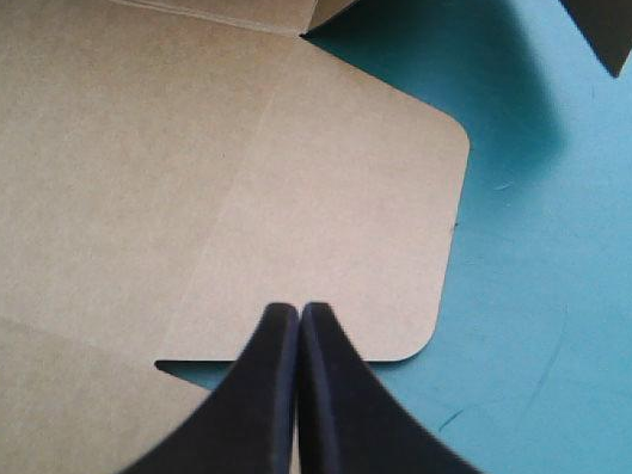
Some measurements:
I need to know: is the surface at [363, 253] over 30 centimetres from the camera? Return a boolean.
false

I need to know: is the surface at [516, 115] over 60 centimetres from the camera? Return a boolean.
false

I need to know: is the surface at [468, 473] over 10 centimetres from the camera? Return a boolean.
false

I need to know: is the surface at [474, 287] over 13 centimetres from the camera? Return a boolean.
true

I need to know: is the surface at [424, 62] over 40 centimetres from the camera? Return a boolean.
false

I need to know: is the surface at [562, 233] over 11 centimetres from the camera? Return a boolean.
true

